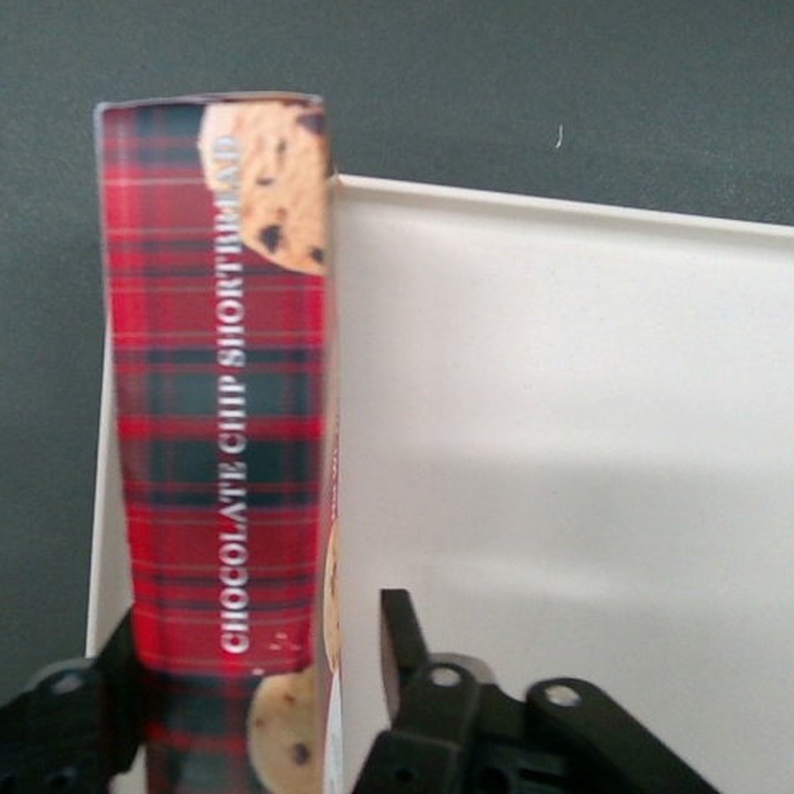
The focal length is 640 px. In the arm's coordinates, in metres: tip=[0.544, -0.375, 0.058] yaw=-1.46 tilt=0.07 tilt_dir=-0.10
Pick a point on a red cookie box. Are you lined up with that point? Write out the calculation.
Red cookie box: pixel (217, 399)
Going straight down, the gripper lands at: (266, 611)
Error right in the picture ≈ -0.003 m
Error up in the picture ≈ 0.060 m
Picture right, in the arm's axes = (cos(yaw), sin(yaw)) = (cos(-1.46), sin(-1.46)) = (0.111, -0.994)
Picture up, in the arm's axes = (-sin(yaw), cos(yaw)) = (0.994, 0.111)
Move = error right × picture right + error up × picture up = -0.003 × (0.111, -0.994) + 0.060 × (0.994, 0.111) = (0.059, 0.010) m
Target = tip + move = (0.544, -0.375) + (0.059, 0.010) = (0.603, -0.365) m
Length of the move = √(0.059² + 0.010²) = 0.060 m
Lined up (within 0.02 m)? 0.060 ≥ 0.02, so no
